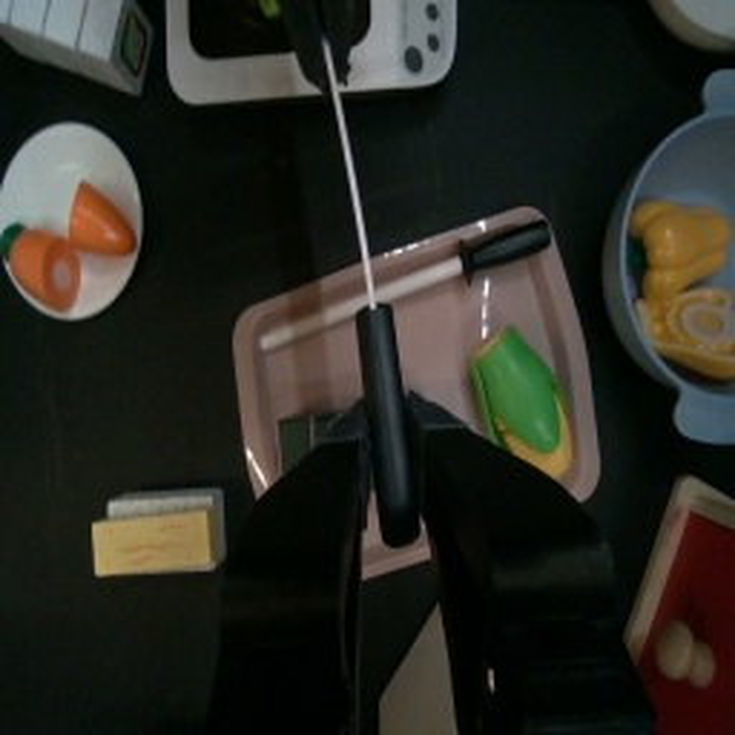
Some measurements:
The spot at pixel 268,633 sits 7 cm from the camera.
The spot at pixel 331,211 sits 30 cm from the camera.
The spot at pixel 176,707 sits 30 cm from the camera.
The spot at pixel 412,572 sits 30 cm from the camera.
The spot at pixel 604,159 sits 29 cm from the camera.
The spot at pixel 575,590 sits 7 cm from the camera.
